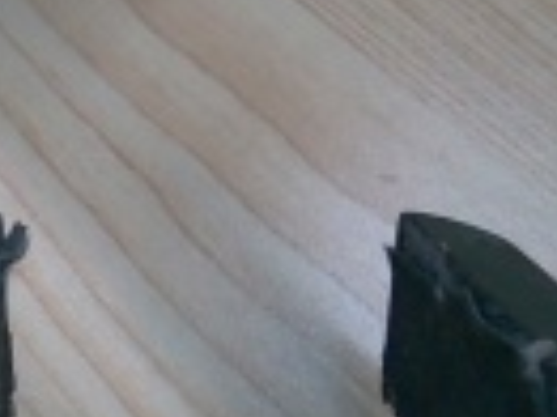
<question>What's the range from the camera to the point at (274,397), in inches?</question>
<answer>5.2 inches</answer>
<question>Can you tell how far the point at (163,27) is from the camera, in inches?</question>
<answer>6.1 inches</answer>
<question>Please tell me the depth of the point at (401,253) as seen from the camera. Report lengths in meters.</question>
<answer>0.099 meters</answer>
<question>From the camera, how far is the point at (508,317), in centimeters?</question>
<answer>8.0 centimeters</answer>
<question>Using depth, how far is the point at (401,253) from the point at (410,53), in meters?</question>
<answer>0.059 meters</answer>
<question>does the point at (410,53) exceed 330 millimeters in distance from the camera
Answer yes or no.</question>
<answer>no</answer>
